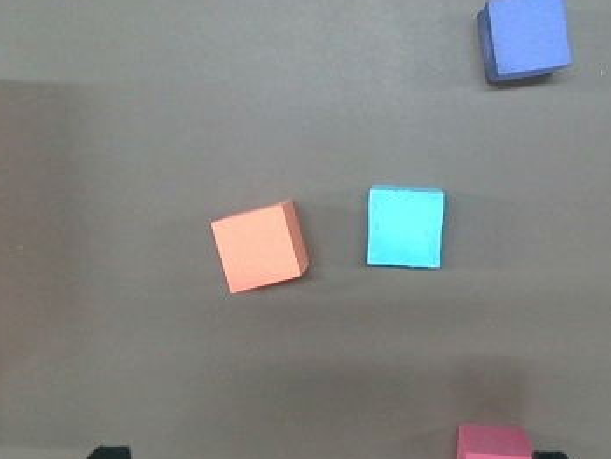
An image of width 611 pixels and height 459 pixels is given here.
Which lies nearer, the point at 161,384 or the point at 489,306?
the point at 489,306

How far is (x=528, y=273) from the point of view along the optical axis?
0.59 meters

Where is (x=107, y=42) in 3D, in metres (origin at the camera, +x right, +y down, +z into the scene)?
(-0.172, -0.164, 0.607)

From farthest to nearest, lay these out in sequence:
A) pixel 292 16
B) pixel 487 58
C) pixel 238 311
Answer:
pixel 238 311
pixel 292 16
pixel 487 58

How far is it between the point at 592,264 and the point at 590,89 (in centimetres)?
15.3

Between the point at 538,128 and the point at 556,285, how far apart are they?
140 millimetres

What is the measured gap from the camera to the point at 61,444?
26.07 inches

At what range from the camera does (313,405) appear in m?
0.63

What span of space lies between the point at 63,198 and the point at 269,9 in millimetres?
250

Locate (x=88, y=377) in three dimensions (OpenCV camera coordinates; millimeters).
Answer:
(-198, 136, 651)

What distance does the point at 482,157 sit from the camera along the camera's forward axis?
1.898 ft

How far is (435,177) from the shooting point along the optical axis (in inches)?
23.06

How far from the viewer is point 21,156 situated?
631 mm

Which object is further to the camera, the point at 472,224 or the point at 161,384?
the point at 161,384

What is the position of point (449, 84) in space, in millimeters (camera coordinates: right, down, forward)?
(125, -126, 574)

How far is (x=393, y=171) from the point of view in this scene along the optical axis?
59.0 centimetres

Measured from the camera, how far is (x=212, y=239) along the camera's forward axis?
61.9cm

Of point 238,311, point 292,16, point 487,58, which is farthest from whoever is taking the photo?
point 238,311

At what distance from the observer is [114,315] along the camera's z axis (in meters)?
0.64

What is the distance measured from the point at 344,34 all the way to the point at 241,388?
33.2cm

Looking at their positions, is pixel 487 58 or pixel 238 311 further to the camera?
pixel 238 311

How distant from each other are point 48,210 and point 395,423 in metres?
0.37

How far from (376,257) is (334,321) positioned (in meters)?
0.10
